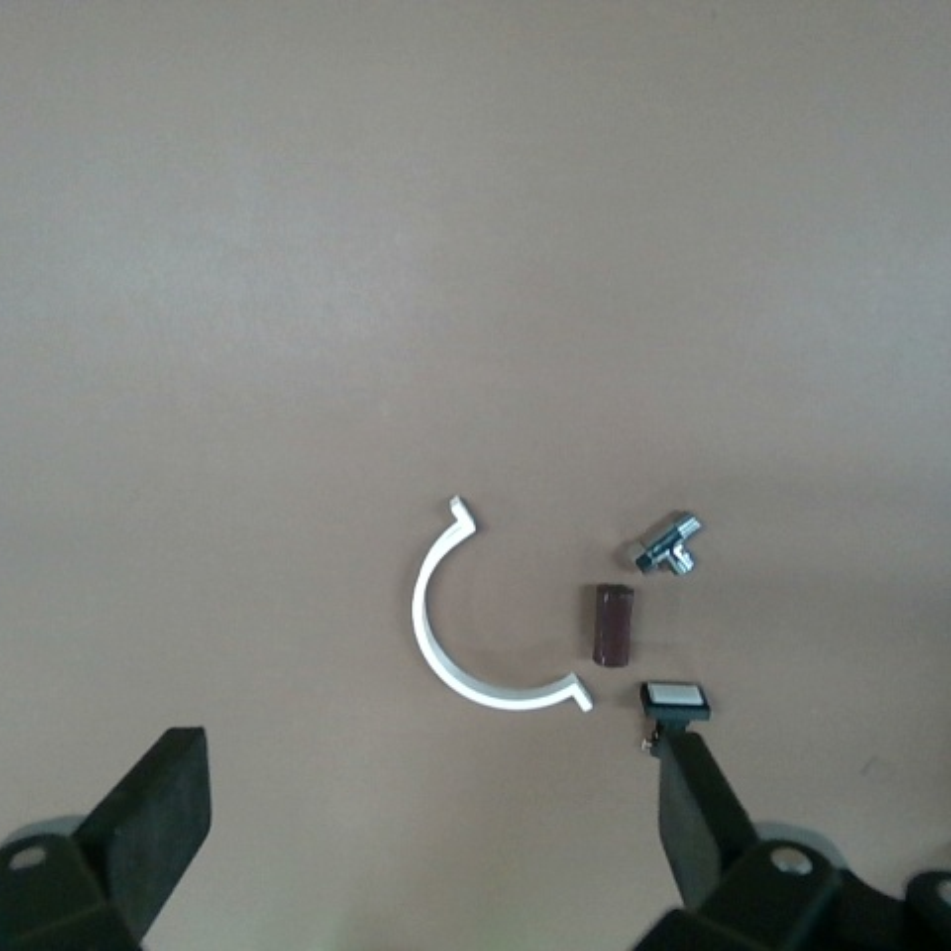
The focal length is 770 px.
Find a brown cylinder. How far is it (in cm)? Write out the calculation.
Location: (615, 599)
Endpoints: (611, 666), (614, 585)
Size in the image = sqrt((614 - 611)^2 + (666 - 585)^2) = 81 px
Actual size ≈ 6.4 cm
Distance from the camera = focal length * actual size / size in the image = 770 * 6.4 / 81 = 60.8 cm
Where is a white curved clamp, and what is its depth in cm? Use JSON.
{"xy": [504, 698], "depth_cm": 61.6}
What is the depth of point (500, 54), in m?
0.56
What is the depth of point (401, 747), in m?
0.65
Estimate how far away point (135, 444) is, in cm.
61.1
